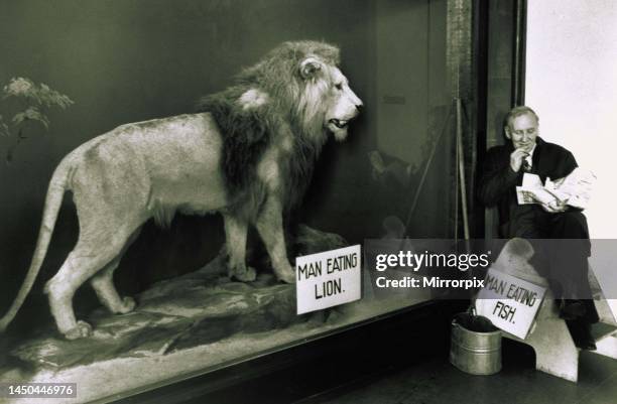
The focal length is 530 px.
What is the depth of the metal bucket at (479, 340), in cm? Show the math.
Edge pixels: (476, 315), (477, 375)
Actual size ≈ 35.1 cm
Apparent size = √((477 − 476)² + (375 − 315)²) = 60 px
Distance = focal length × actual size ÷ apparent size = 530 × 35.1 ÷ 60 = 310.1 cm
